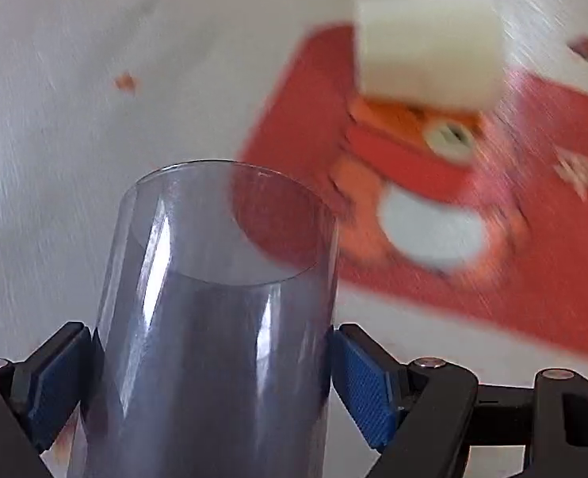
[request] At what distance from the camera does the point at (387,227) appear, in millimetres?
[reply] 245 millimetres
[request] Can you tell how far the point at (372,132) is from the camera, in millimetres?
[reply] 278 millimetres
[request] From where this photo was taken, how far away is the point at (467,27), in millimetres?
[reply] 247 millimetres
